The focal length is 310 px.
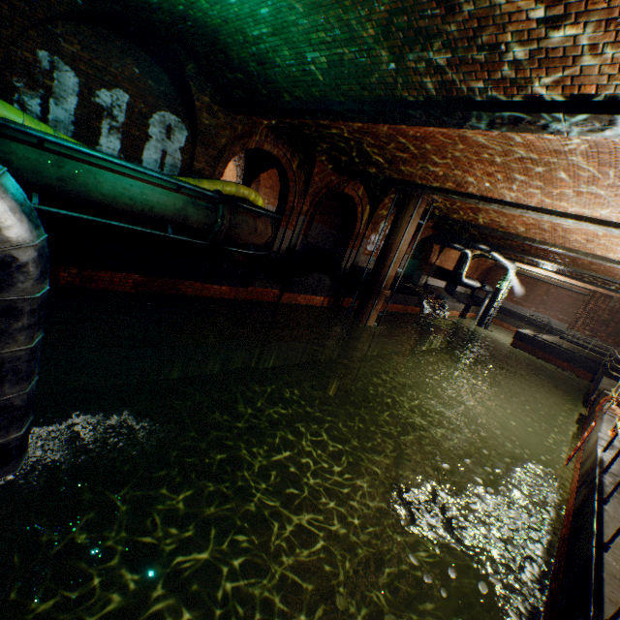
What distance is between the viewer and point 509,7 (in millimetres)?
2959

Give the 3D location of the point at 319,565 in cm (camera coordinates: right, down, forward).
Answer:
(22, 617, 749)

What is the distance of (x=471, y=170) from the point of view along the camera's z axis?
25.6 feet

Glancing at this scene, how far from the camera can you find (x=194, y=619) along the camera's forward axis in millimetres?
5867

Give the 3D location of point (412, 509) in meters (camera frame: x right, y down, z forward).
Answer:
(3.33, 6.49, 10.10)

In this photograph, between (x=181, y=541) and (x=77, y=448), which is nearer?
(x=181, y=541)

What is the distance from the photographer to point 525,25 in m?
3.04

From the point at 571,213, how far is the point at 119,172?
9.81m

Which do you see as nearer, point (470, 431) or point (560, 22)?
point (560, 22)

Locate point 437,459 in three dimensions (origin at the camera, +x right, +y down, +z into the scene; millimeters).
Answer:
(5503, 6465, 13391)

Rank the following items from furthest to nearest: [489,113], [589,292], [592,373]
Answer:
[589,292]
[592,373]
[489,113]

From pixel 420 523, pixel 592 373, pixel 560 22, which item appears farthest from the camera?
pixel 592 373

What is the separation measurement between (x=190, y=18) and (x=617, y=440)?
12.5m

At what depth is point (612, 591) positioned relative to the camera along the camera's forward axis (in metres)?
2.94

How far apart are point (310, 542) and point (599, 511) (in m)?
6.43

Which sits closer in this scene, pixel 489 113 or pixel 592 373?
pixel 489 113

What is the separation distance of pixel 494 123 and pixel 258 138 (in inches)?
349

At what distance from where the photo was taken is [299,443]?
11.4 m

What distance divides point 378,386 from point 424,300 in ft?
23.9

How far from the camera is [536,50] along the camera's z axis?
3.21m

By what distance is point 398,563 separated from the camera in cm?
801

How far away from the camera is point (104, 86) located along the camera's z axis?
8.02 metres

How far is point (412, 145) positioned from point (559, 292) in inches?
1265
